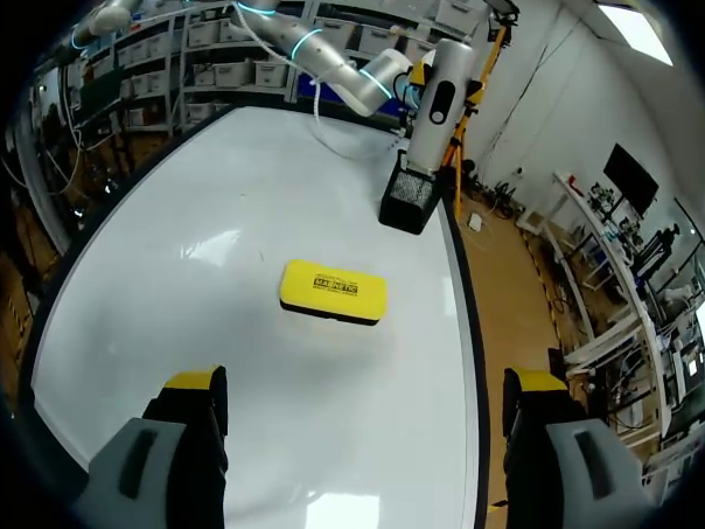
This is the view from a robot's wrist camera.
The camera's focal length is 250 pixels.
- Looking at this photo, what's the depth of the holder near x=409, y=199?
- 0.339 m
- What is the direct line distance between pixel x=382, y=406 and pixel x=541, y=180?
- 3.189 m
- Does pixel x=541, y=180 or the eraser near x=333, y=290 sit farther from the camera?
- pixel x=541, y=180
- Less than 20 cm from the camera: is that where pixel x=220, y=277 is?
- no
